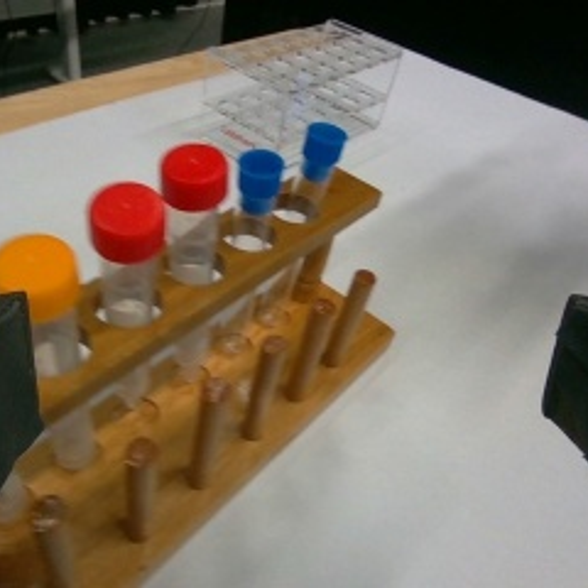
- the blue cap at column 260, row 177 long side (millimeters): 22
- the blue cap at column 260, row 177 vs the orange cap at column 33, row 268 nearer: orange cap
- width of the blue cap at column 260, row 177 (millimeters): 14
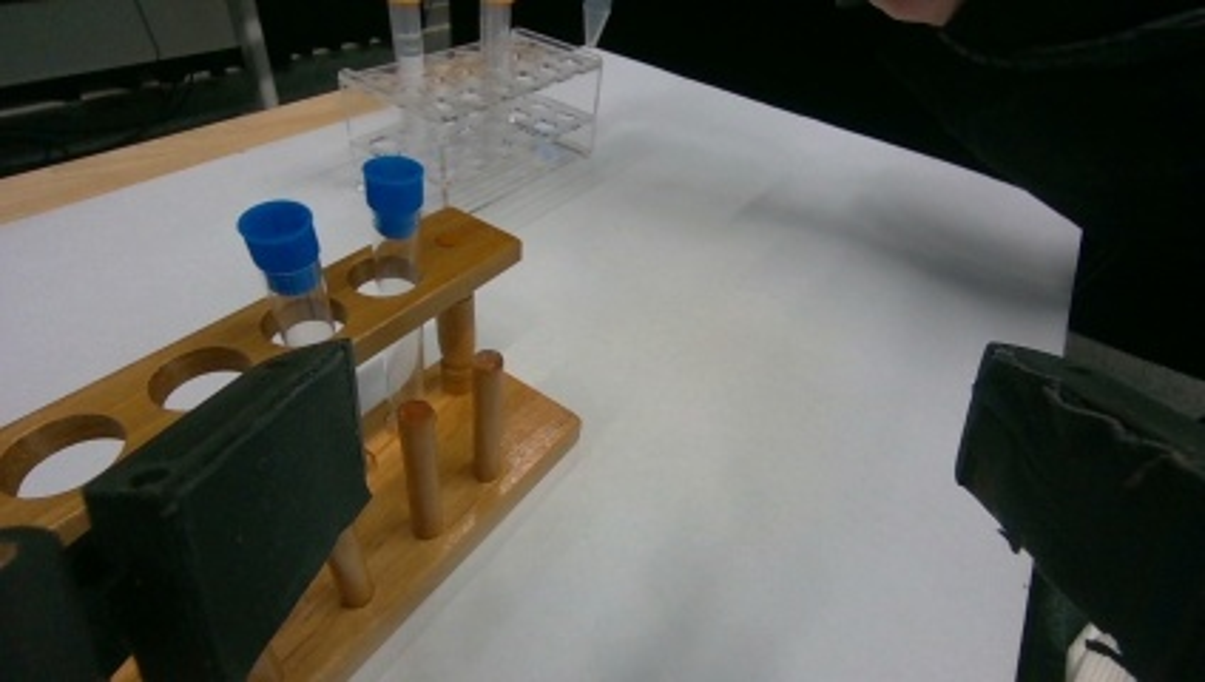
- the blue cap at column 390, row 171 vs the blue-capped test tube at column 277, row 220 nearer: blue-capped test tube
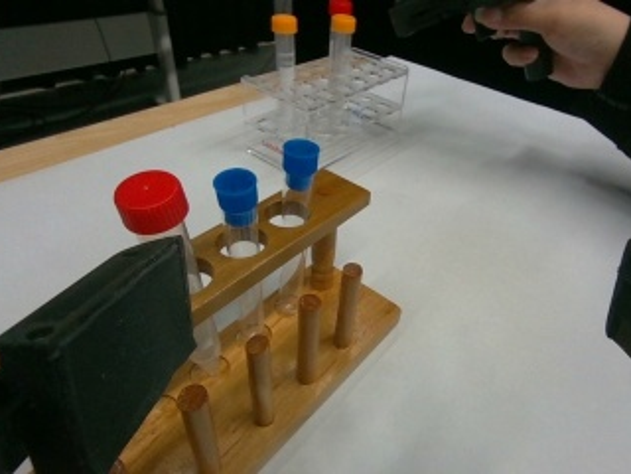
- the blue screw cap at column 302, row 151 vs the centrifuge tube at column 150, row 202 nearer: centrifuge tube
